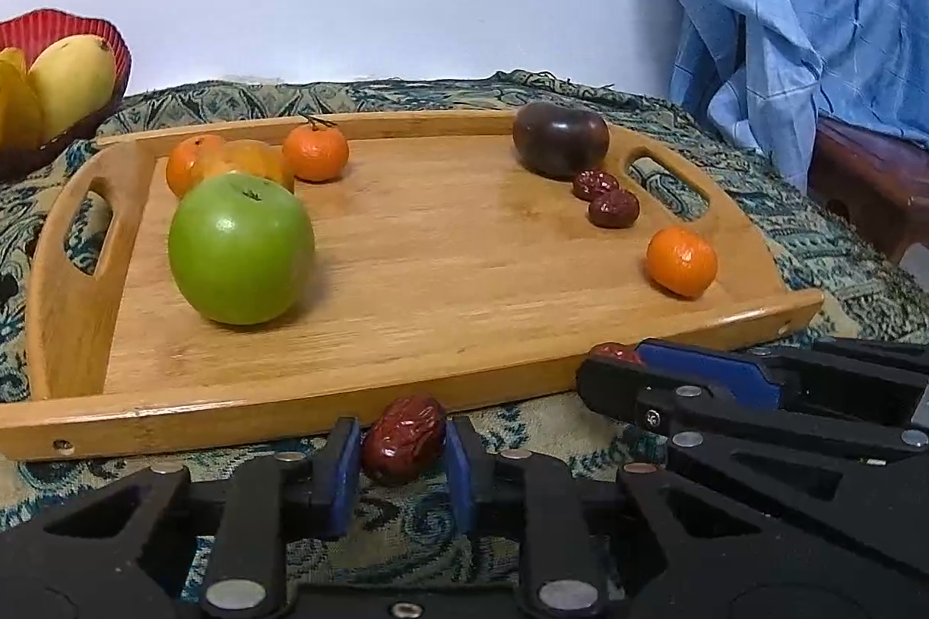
What is the Euclidean distance between the dark purple fruit at (558, 141) and the wooden tray at (465, 282)? Reply in plain English.
Around 140 mm.
I want to know how far the red date at (401, 443) is from the camera. Reply in plain English.
I'd say 173 mm.
Is the green apple at (241, 240) nearer to the camera than the red bowl at (38, 28), or the other way round? Reply in plain English.
That would be the green apple.
Find the true width of the green apple at (241, 240). Reply in plain English.
Just about 59 mm.
Report the depth value at the wooden tray at (465, 282). Reply in plain English.
Roughly 267 mm.
